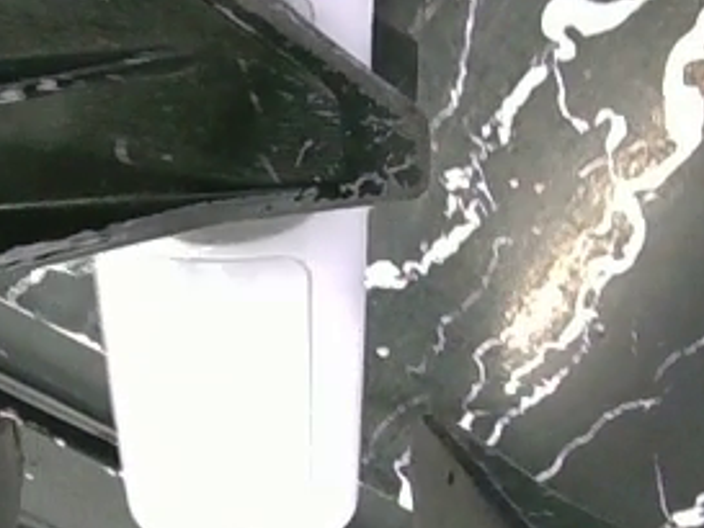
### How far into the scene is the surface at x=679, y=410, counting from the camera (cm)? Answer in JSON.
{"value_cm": 37.2}

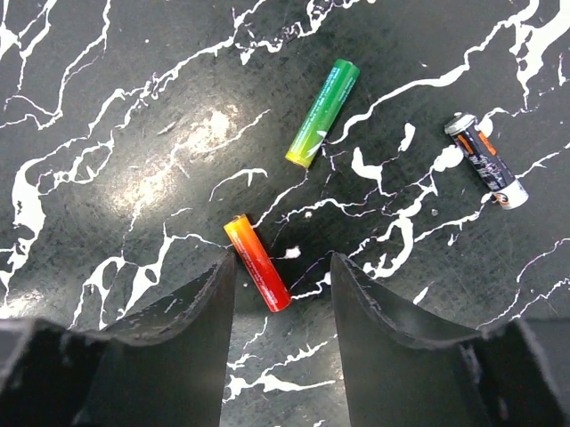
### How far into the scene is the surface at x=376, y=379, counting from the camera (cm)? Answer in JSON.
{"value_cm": 7.3}

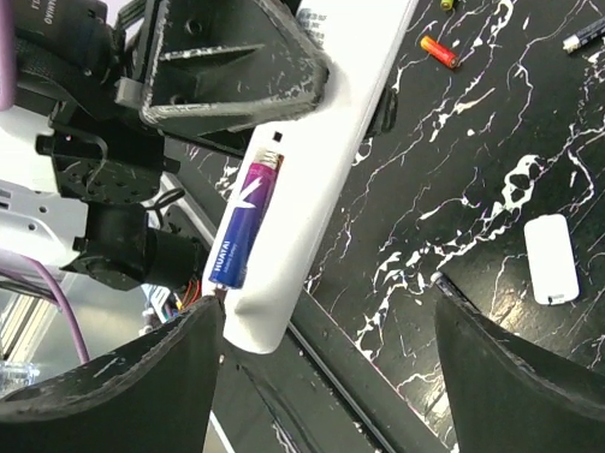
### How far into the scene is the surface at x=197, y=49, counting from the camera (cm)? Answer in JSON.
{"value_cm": 17.1}

